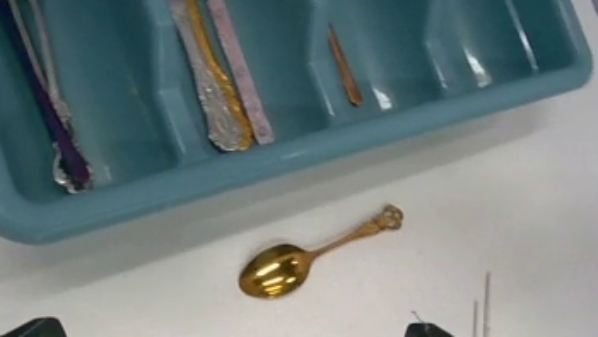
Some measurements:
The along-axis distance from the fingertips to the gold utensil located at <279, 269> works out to 0.21 metres.
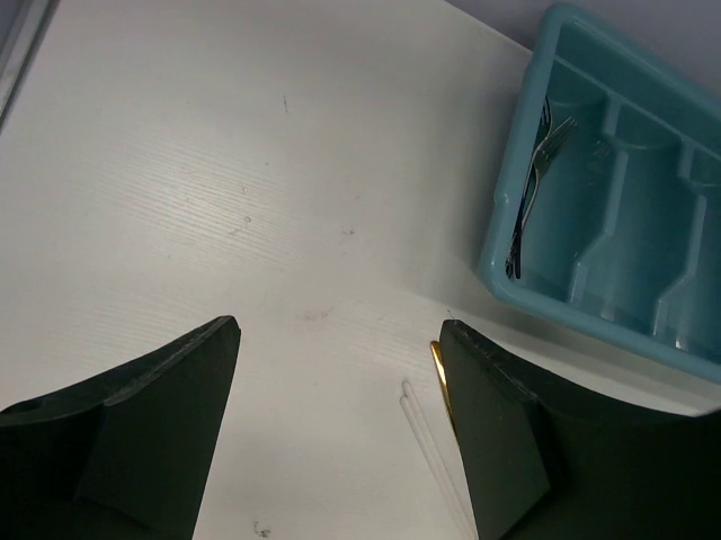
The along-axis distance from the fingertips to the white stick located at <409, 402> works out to 0.09 metres.
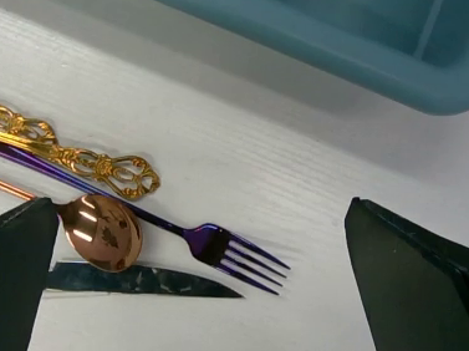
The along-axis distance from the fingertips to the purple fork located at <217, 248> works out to 0.06 metres.
